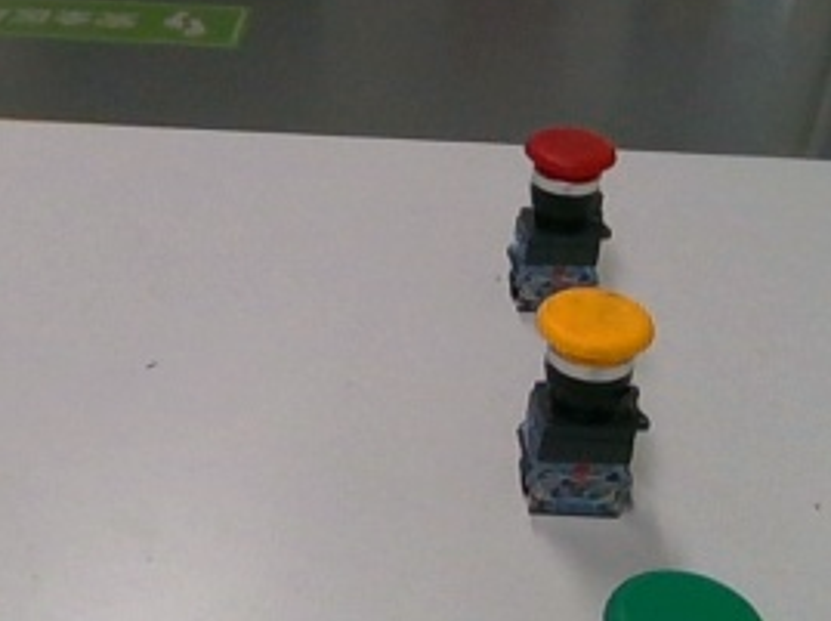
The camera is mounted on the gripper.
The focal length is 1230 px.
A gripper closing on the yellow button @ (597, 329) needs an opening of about 37 mm.
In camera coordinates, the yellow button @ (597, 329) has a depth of 396 mm.
